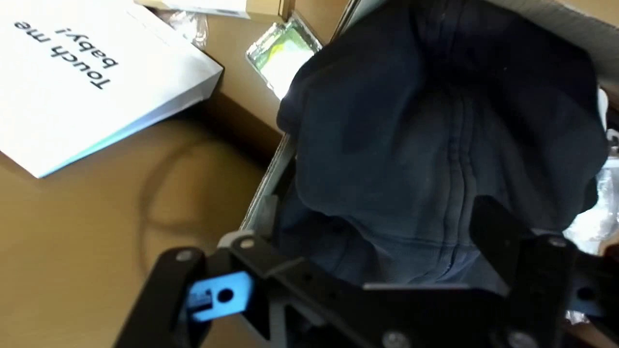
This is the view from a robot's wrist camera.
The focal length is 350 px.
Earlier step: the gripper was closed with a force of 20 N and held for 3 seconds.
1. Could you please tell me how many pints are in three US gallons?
24 US pints
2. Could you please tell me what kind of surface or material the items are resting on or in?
Brown cardboard, apparently boxes
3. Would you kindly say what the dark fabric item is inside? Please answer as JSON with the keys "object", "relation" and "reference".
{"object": "dark fabric item", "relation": "in", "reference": "cardboard box"}
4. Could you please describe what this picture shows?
A black gripper with a blue part is positioned over a cardboard box holding a dark fabric item, with a white printed item and some clear plastic packaging nearby.
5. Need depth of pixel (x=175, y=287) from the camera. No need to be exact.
93mm
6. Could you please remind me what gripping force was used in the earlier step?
20 N
